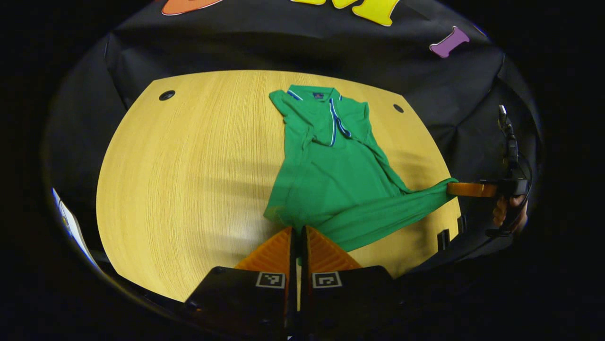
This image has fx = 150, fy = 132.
> need distance pixel x=327, y=203 to the green shirt at x=331, y=180
Tell me briefly.
Estimated: 46 millimetres.
> Is pixel x=368, y=194 further away from the camera than pixel x=217, y=94?
No.
> how much deeper in the frame is pixel x=376, y=120 than pixel x=269, y=227
Tell me briefly.
Roughly 144 millimetres.
> In this picture, how far from the camera is the wooden table at x=189, y=166? Tell me briefly.
230 millimetres or so.
> Is it pixel x=356, y=168 or pixel x=352, y=274 that's farther from the camera? Answer in a sentence.
It's pixel x=356, y=168.
> Checking: how far is pixel x=376, y=120 from the wooden table at x=189, y=166? Answer in a sentence.
That's roughly 466 millimetres.
> What is the true 3D distance from pixel x=217, y=94 to pixel x=356, y=168? Tell me briefly.
402 millimetres
> Compute the depth of the green shirt at x=331, y=180 in camera coordinates. Tell me briefly.
259 millimetres or so.
